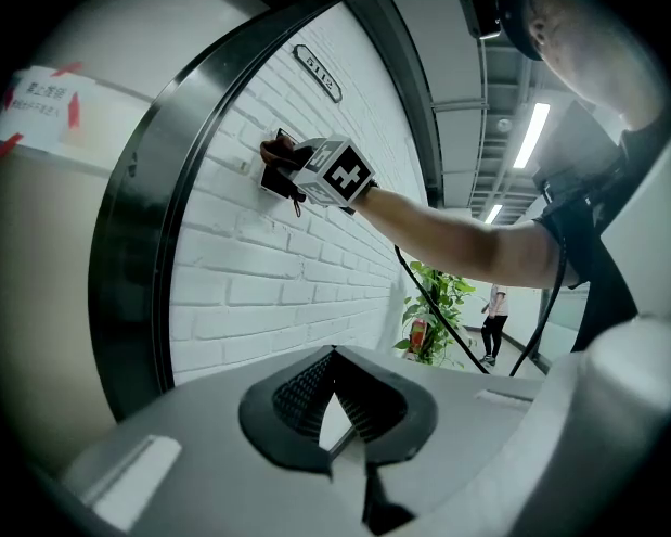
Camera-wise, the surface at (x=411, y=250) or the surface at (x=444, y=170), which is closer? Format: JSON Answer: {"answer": "surface at (x=411, y=250)"}
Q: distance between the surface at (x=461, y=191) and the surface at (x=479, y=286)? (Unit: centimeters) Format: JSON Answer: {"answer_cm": 243.3}
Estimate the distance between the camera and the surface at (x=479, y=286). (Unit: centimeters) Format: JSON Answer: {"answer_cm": 339.5}
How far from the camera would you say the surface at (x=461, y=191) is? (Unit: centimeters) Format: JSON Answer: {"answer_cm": 270.6}
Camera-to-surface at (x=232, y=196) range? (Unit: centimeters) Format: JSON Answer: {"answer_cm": 26.6}
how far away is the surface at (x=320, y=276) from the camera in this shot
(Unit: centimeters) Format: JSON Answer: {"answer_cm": 50.5}
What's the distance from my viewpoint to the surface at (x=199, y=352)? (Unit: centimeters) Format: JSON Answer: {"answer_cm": 23.2}
